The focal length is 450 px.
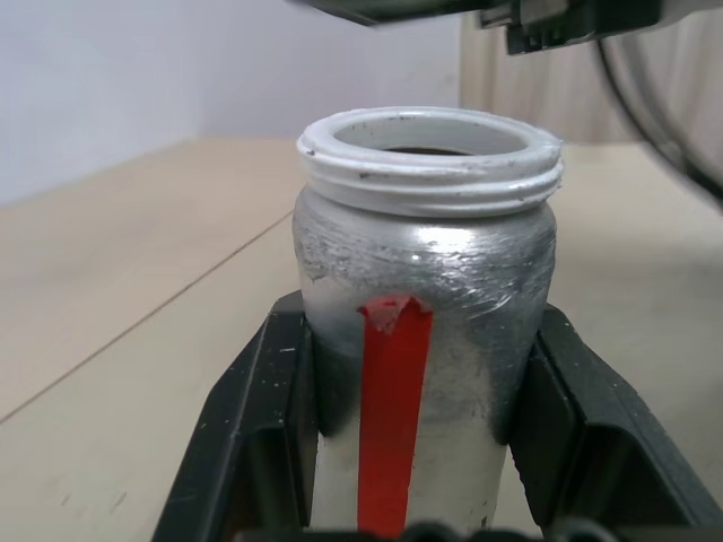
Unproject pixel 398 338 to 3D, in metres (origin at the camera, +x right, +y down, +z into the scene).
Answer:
(0.005, 0.009, 0.062)

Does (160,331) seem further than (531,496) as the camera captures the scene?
Yes

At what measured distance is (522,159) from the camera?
59 millimetres

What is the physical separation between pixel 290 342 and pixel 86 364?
0.776 ft

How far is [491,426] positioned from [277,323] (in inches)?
1.55

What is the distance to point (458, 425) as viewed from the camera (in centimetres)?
7.0

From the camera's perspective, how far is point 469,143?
79 millimetres

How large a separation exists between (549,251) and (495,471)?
1.73 inches

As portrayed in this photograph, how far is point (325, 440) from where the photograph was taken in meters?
0.082

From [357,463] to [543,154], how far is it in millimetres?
58

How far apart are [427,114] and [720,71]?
3.577ft

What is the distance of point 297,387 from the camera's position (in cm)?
6.4

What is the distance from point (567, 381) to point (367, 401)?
1.15 inches

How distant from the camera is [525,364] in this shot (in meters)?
0.071

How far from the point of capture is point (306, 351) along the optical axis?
73mm

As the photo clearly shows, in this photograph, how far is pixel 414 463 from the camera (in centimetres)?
7.3

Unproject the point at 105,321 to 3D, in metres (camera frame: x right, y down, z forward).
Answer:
(-0.167, 0.032, 0.289)

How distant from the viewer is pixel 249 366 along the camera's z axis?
0.067 m

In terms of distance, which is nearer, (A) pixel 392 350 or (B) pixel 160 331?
(A) pixel 392 350

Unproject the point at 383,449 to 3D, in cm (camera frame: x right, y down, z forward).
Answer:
(0.3, 2.8, 7.0)

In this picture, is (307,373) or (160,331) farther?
(160,331)
